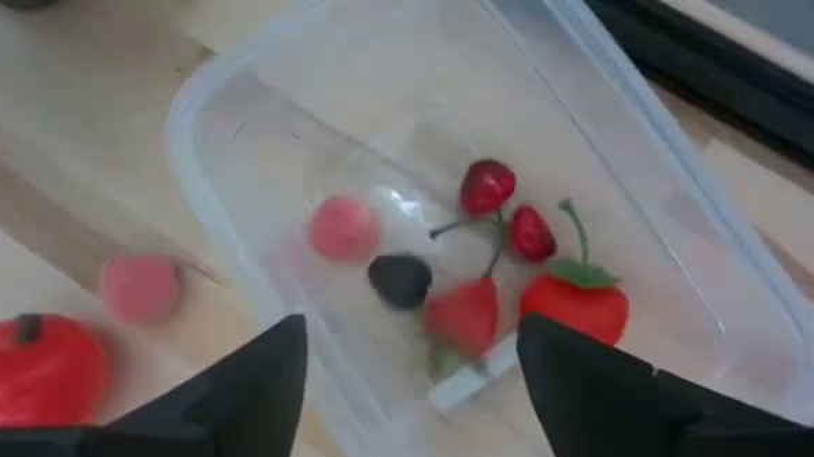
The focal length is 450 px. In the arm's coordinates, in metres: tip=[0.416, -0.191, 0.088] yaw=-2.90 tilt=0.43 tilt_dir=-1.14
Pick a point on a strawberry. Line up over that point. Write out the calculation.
Strawberry: pixel (466, 318)
Going straight down, the gripper lands at: (411, 307)
Gap right in the picture ≈ 0.024 m
Gap up in the picture ≈ -0.005 m
Picture right, in the arm's axes = (cos(yaw), sin(yaw)) = (cos(-2.90), sin(-2.90)) = (-0.971, -0.239)
Picture up, in the arm's axes = (-sin(yaw), cos(yaw)) = (0.239, -0.971)
Move = gap right × picture right + gap up × picture up = 0.024 × (-0.971, -0.239) + (-0.005) × (0.239, -0.971) = (-0.024, -0.001) m
Goal = tip + move = (0.416, -0.191) + (-0.024, -0.001) = (0.392, -0.192) m
Distance to move = √((-0.024)² + (-0.001)²) = 0.024 m
Lined up to begin with (within 0.02 m)? 0.024 ≥ 0.02, so no
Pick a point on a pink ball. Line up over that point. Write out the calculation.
Pink ball: pixel (343, 225)
Going straight down, the gripper lands at: (411, 307)
Gap right in the picture ≈ -0.031 m
Gap up in the picture ≈ 0.037 m
Picture right, in the arm's axes = (cos(yaw), sin(yaw)) = (cos(-2.90), sin(-2.90)) = (-0.971, -0.239)
Picture up, in the arm's axes = (-sin(yaw), cos(yaw)) = (0.239, -0.971)
Move = gap right × picture right + gap up × picture up = -0.031 × (-0.971, -0.239) + 0.037 × (0.239, -0.971) = (0.039, -0.029) m
Goal = tip + move = (0.416, -0.191) + (0.039, -0.029) = (0.455, -0.220) m
Distance to move = √(0.039² + (-0.029)²) = 0.049 m
Lined up to begin with (within 0.02 m)? 0.049 ≥ 0.02, so no
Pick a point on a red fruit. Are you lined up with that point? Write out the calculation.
Red fruit: pixel (21, 367)
Going straight down, the gripper lands at: (411, 307)
Gap right in the picture ≈ -0.148 m
Gap up in the picture ≈ -0.021 m
Picture right, in the arm's axes = (cos(yaw), sin(yaw)) = (cos(-2.90), sin(-2.90)) = (-0.971, -0.239)
Picture up, in the arm's axes = (-sin(yaw), cos(yaw)) = (0.239, -0.971)
Move = gap right × picture right + gap up × picture up = -0.148 × (-0.971, -0.239) + (-0.021) × (0.239, -0.971) = (0.139, 0.056) m
Goal = tip + move = (0.416, -0.191) + (0.139, 0.056) = (0.555, -0.135) m
Distance to move = √(0.139² + 0.056²) = 0.150 m
Lined up (within 0.02 m)? 0.150 ≥ 0.02, so no
